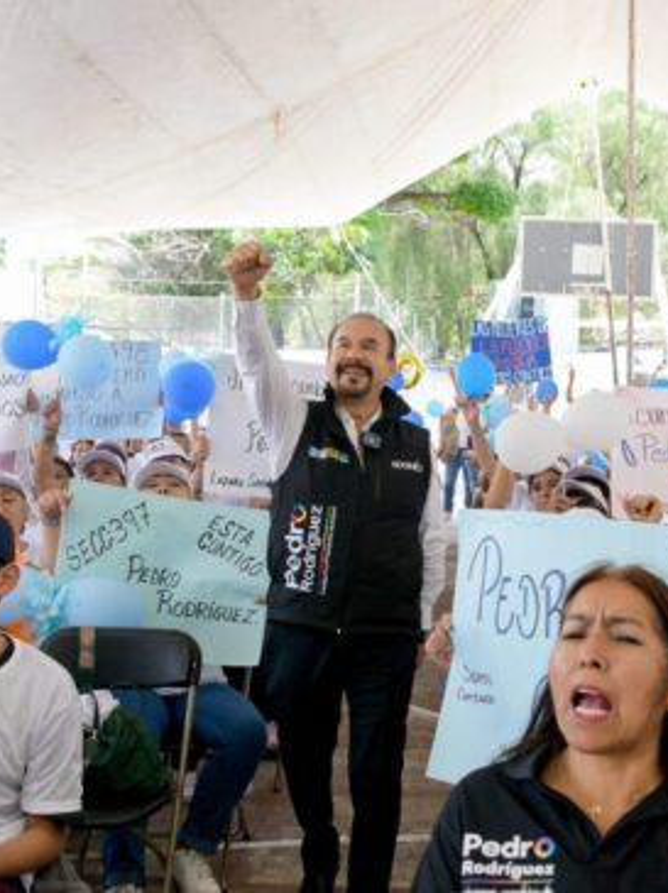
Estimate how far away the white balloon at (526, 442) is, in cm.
547.3
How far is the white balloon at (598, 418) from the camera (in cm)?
598.0
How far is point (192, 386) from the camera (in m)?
7.527
